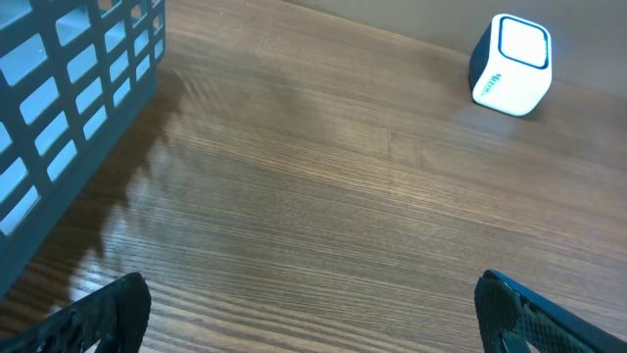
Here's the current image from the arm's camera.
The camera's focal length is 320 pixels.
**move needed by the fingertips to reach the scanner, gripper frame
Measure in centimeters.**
right by 25.9, up by 2.0, forward by 36.7

